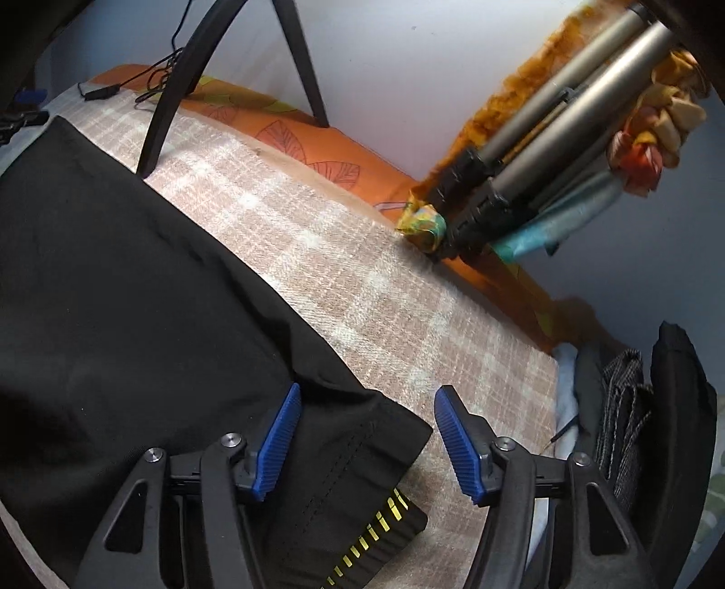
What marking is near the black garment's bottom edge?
It has a row of short yellow stripes.
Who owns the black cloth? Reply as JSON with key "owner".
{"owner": "can't tell from the photo"}
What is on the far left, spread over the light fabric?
It is a piece of black cloth, probably a garment.
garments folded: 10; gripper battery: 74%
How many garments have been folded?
10 garments have been folded.
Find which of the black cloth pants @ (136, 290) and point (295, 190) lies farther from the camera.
Point (295, 190)
